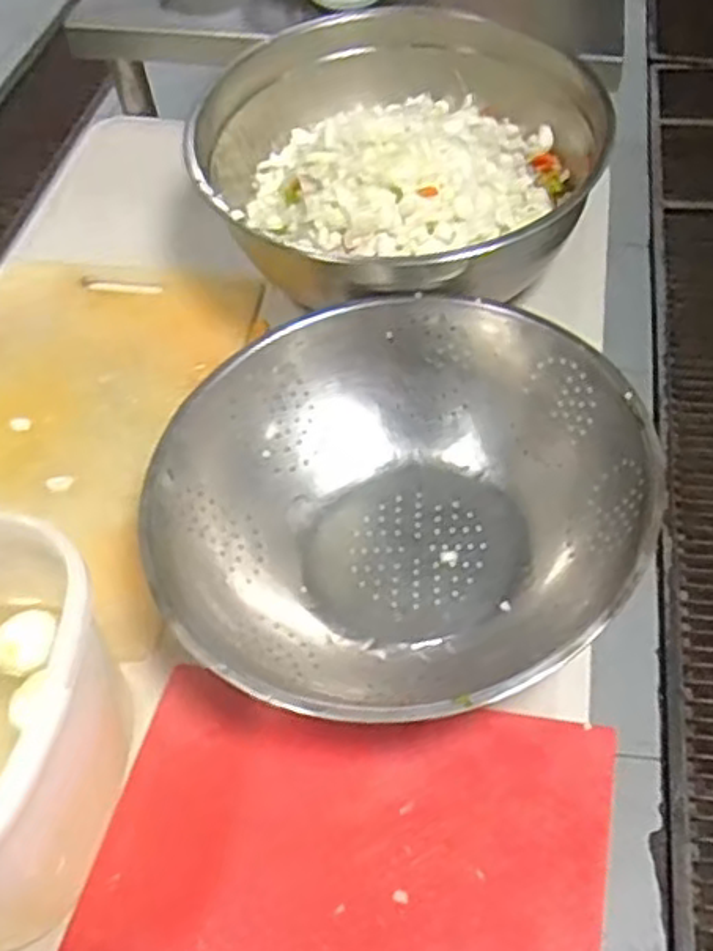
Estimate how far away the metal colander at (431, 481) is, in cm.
64.8
